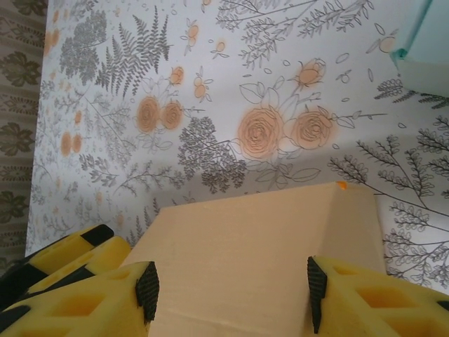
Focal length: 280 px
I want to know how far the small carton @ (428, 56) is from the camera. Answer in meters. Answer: ~0.112 metres
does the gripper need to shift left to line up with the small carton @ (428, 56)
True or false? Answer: False
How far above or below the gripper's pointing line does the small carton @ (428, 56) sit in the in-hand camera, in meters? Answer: Up 0.066 metres
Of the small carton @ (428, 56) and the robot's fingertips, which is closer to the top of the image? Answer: The small carton @ (428, 56)
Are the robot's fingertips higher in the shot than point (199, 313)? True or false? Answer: True
